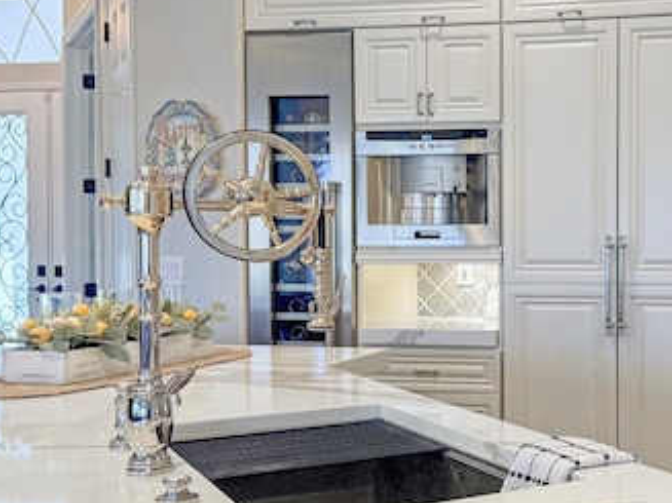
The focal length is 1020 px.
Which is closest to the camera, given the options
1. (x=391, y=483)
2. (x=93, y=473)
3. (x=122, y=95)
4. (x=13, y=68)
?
(x=93, y=473)

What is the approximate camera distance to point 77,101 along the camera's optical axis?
19.7 ft

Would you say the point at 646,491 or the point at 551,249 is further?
the point at 551,249

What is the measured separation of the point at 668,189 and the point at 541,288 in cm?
62

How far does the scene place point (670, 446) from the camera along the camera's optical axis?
382 centimetres

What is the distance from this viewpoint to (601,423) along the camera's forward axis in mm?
3906

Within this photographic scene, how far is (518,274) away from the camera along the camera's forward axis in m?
4.01

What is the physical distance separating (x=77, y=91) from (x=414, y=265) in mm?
2620

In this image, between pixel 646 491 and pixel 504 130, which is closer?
pixel 646 491

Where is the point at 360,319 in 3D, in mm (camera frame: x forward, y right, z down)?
(4291, 105, 286)

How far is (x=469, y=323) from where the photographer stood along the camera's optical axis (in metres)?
4.28

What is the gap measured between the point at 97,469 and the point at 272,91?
9.89 feet

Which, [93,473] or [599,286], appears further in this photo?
[599,286]

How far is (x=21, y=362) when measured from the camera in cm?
241

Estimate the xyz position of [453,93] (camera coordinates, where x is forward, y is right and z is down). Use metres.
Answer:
(4.10, 0.47, -0.63)

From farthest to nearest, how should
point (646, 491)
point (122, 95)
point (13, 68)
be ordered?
point (13, 68), point (122, 95), point (646, 491)

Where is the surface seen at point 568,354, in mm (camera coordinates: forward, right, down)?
(3946, 918, 405)

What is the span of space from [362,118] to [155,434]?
2.93m

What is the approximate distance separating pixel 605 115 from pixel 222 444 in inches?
101

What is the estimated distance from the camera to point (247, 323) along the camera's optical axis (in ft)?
14.2

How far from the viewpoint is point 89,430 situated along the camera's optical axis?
1.81 m

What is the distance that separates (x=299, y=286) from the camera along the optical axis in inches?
170

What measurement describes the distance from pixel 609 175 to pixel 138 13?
2104mm
